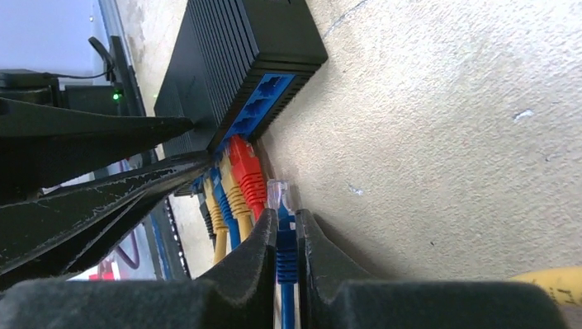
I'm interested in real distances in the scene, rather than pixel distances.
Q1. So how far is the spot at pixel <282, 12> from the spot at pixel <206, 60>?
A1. 1.7 in.

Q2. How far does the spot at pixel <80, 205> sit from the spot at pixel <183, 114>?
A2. 3.3 in.

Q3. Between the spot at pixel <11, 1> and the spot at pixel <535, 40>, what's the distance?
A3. 29.0 in.

